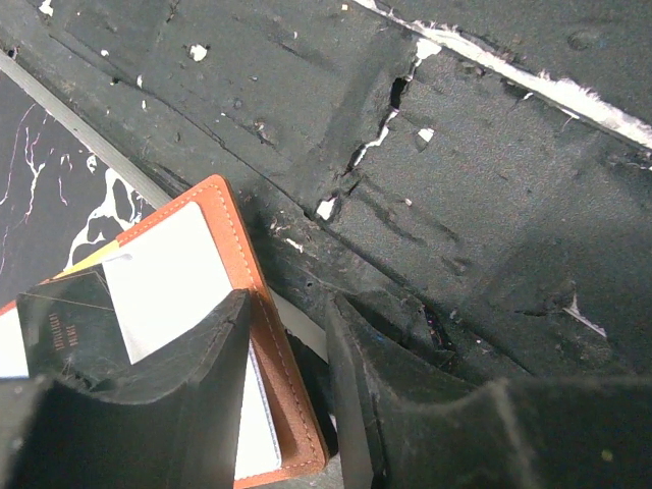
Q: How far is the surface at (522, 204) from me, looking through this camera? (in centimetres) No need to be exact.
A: 12 cm
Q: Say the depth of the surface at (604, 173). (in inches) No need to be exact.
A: 4 in
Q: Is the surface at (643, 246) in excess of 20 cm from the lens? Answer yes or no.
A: No
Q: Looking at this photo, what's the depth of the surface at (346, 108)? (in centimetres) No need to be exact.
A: 14 cm
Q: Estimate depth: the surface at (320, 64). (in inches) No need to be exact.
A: 6 in
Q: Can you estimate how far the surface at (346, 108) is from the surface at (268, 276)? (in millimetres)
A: 62 mm
